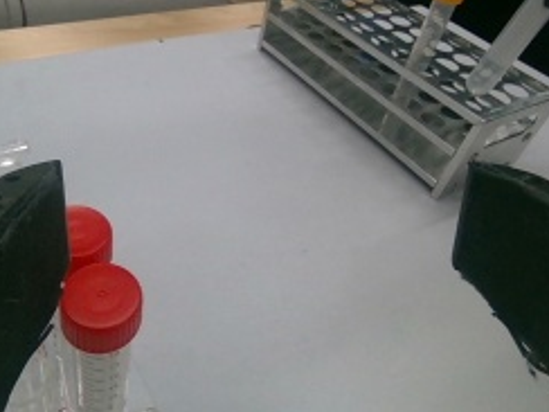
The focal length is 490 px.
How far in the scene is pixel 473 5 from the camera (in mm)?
1183

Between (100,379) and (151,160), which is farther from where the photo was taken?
(151,160)

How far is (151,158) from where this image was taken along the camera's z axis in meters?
0.35

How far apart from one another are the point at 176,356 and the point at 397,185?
0.22 m

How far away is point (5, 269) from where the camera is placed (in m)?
0.07

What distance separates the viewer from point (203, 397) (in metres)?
0.24

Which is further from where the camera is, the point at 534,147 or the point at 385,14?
the point at 534,147

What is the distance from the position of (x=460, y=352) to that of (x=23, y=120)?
0.33 m

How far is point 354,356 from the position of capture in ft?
0.90

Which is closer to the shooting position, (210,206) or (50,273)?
(50,273)

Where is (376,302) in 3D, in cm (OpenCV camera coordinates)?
(5.9, 5.7, 30.4)

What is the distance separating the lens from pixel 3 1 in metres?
1.42

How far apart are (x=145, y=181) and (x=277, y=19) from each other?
231mm

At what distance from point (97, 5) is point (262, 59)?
1.78 meters

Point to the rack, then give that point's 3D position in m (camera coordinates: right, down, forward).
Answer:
(410, 79), at (0.100, -0.094, 0.373)

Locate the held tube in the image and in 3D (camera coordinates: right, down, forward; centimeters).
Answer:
(516, 30), at (13.0, -9.5, 27.7)

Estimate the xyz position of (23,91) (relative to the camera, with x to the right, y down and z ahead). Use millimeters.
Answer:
(-206, -94, 374)

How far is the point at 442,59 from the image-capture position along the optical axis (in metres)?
0.39

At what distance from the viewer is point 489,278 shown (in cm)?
9.5
